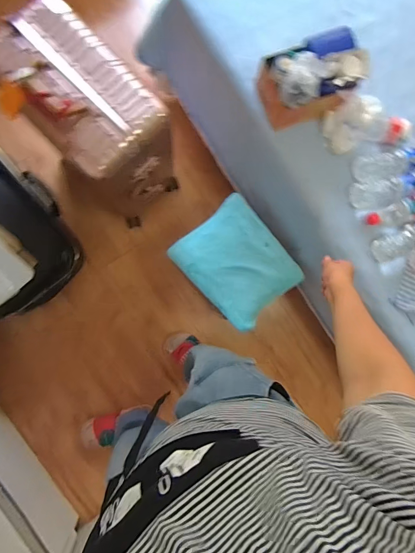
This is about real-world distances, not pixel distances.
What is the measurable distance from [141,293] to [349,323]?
3.069 ft

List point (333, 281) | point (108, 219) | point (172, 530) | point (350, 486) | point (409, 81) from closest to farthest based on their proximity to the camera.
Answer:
1. point (350, 486)
2. point (172, 530)
3. point (333, 281)
4. point (409, 81)
5. point (108, 219)

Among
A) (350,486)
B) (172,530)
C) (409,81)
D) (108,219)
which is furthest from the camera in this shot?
(108,219)

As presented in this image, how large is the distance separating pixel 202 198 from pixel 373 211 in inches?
25.67

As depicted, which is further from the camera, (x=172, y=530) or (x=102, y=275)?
(x=102, y=275)

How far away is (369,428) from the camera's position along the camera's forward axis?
26.9cm

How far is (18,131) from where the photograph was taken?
1.20 m

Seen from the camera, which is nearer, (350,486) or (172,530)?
(350,486)

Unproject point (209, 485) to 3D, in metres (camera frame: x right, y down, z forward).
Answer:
(0.003, 0.162, 0.274)

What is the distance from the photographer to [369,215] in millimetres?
845

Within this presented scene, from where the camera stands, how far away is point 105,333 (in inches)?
51.26

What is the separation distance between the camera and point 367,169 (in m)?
0.81

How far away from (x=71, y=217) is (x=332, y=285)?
97.9 centimetres

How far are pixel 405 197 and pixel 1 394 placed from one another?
137.1cm

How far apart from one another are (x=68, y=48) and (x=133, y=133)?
8.36 inches

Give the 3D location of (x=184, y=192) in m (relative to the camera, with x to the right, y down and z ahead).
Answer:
(-0.079, -0.317, 1.291)

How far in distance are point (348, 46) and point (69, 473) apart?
5.055 ft

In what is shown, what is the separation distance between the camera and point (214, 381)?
0.64 m

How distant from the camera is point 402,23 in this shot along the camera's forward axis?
84.8cm

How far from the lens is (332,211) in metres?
0.90

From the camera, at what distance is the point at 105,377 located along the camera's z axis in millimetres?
1307

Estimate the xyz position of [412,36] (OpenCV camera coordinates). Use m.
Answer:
(0.554, -0.648, 0.857)

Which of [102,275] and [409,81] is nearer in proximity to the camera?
[409,81]
